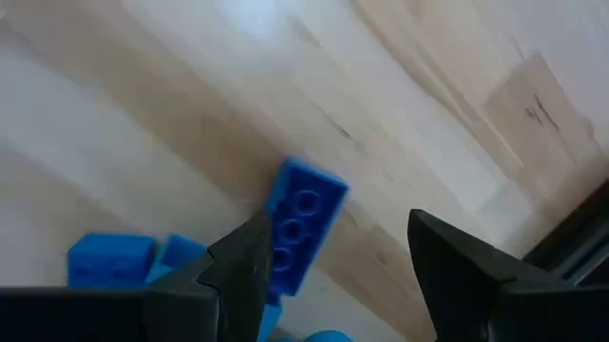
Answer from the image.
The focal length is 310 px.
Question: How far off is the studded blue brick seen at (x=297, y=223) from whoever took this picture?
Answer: 15.1 cm.

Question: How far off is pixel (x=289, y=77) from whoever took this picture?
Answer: 15.2 cm.

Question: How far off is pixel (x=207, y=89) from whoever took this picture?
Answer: 14.7 cm.

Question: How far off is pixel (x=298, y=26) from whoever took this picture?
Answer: 14.7 cm.

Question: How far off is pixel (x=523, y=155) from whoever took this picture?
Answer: 19.0 cm.

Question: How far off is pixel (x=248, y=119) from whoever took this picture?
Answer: 15.4 cm.

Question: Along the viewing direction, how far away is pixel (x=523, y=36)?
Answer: 17.0 cm.

